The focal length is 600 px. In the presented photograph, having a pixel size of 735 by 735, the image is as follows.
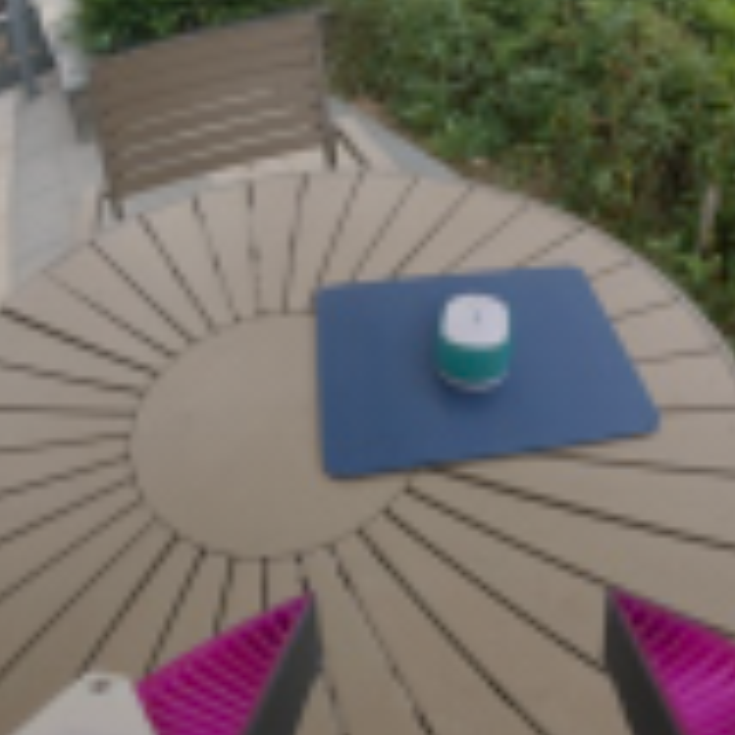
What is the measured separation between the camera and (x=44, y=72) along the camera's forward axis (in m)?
3.87

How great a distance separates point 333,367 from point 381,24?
8.044 feet

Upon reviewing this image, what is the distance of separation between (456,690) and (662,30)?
1.96m

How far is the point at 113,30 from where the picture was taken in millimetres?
2676

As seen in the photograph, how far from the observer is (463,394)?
1.491 feet

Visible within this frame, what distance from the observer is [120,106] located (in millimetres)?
994

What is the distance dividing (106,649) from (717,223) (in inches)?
66.84

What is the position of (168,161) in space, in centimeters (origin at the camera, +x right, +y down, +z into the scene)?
(-39.2, -38.7, 105.9)

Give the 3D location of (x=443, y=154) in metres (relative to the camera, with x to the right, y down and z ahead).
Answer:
(0.281, -0.855, 2.294)

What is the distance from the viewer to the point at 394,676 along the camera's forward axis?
12.43 inches

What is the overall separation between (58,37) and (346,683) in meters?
4.50

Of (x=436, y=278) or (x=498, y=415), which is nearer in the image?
(x=498, y=415)

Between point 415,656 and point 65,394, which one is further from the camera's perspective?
point 65,394

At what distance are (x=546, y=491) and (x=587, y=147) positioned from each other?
170.7 cm

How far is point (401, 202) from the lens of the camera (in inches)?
26.11

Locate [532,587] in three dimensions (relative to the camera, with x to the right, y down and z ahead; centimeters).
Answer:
(9.9, 13.7, 34.5)

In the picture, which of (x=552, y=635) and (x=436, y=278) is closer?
(x=552, y=635)

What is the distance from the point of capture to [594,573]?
1.133 feet

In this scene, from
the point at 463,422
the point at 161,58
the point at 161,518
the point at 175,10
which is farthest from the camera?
the point at 175,10

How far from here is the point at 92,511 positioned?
0.41 meters

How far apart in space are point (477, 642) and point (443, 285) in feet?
1.07

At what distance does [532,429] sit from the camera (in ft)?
1.40

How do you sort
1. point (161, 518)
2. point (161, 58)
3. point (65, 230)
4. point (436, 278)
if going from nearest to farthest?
point (161, 518) < point (436, 278) < point (161, 58) < point (65, 230)
